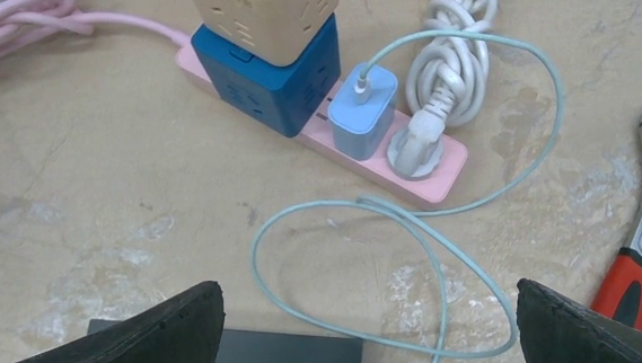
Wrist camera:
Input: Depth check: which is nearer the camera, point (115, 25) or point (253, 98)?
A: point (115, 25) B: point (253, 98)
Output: B
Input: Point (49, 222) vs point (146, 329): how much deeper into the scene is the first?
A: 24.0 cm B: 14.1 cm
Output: A
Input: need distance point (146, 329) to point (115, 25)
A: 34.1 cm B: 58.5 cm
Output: A
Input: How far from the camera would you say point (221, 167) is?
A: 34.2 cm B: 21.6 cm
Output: A
